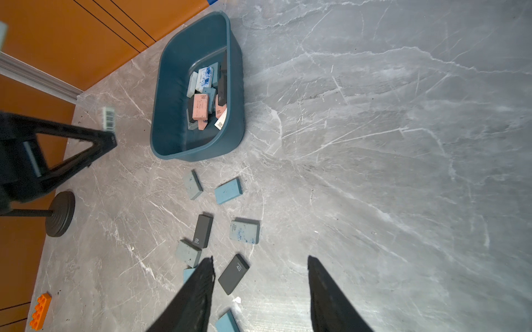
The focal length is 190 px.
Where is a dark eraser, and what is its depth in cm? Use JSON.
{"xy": [237, 267], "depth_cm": 26.1}
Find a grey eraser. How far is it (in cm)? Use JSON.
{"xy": [191, 182], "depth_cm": 33.3}
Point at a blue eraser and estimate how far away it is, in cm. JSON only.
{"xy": [228, 191], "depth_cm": 29.7}
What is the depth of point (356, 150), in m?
0.240
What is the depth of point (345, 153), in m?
0.245
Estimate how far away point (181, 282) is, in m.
0.306
